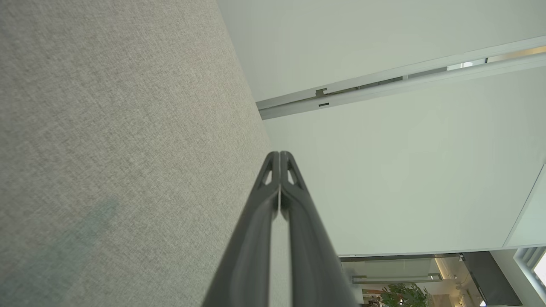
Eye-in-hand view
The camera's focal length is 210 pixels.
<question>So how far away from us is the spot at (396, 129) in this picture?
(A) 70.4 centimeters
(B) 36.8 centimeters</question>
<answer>A</answer>
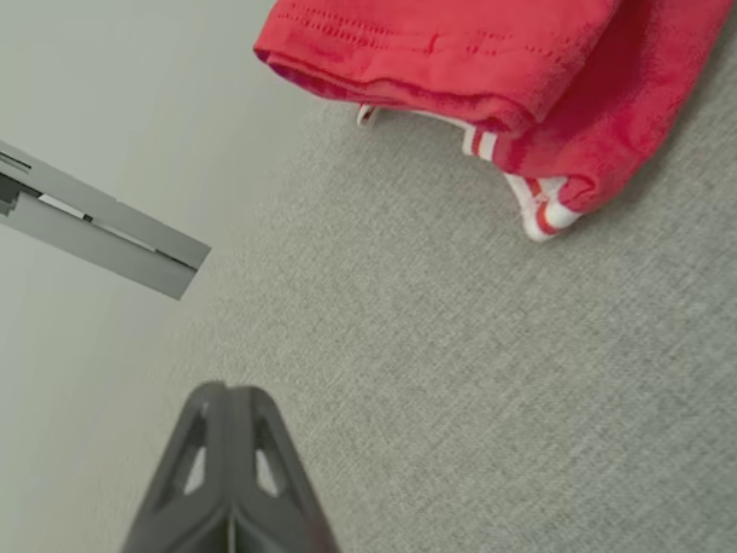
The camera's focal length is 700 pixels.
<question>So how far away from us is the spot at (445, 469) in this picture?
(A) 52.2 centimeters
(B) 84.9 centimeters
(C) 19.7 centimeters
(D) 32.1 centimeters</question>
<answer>C</answer>
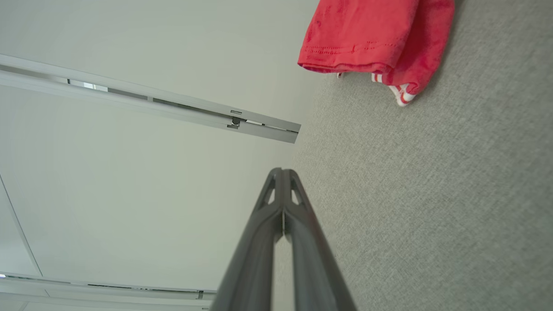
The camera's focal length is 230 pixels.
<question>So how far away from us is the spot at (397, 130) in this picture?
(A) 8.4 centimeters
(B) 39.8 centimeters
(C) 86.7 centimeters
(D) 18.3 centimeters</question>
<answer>D</answer>
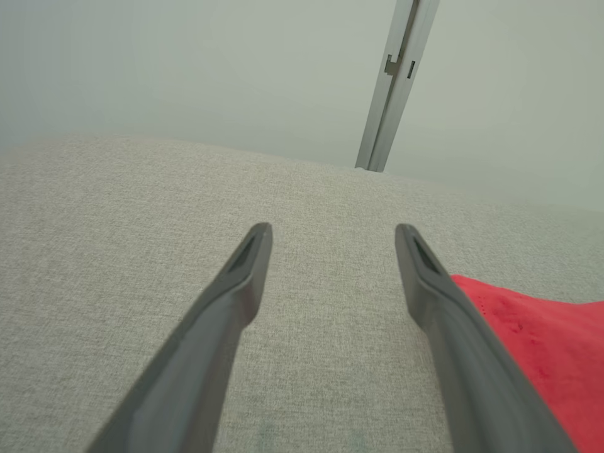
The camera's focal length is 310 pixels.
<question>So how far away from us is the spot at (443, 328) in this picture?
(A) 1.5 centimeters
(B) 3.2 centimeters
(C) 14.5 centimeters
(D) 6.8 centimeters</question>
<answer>D</answer>
